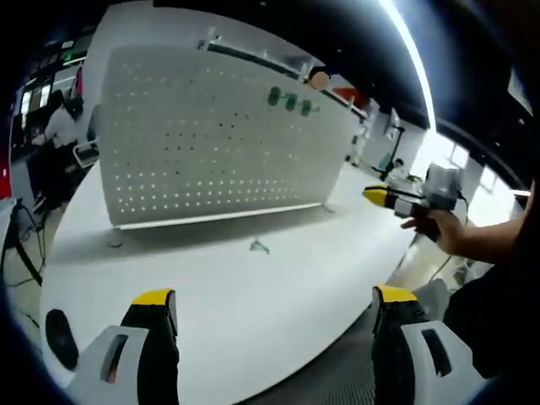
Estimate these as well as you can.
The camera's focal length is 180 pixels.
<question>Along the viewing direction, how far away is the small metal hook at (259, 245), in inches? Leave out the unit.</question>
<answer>15.8</answer>
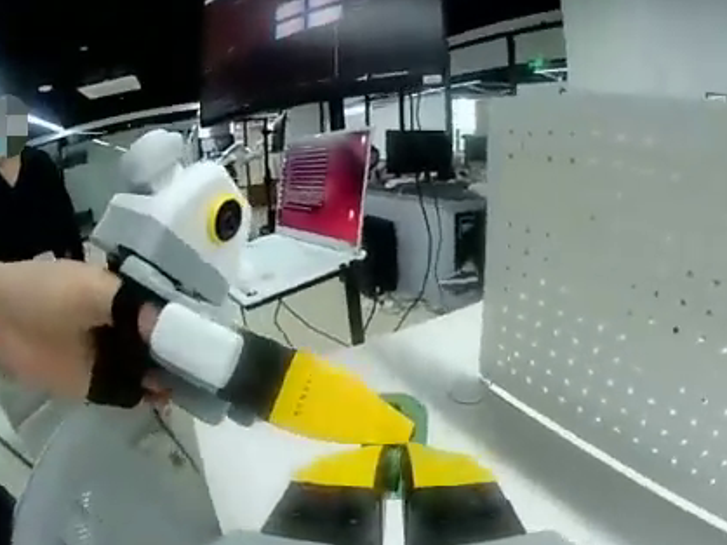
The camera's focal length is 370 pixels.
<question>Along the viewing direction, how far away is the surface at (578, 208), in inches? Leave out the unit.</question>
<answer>11.9</answer>
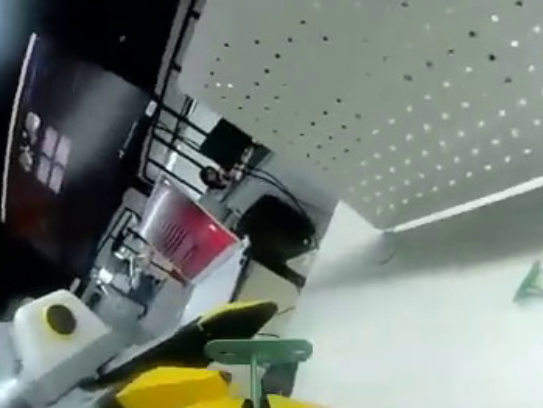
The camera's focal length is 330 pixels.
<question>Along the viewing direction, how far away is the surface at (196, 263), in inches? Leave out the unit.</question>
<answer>34.6</answer>
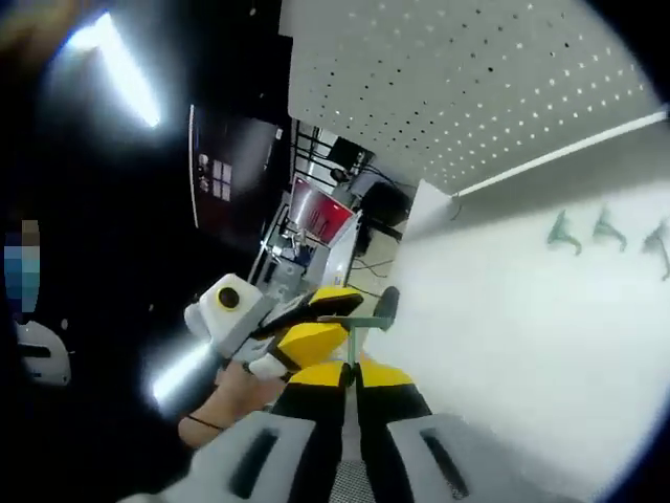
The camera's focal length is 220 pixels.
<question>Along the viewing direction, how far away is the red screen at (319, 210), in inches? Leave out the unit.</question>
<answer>30.6</answer>
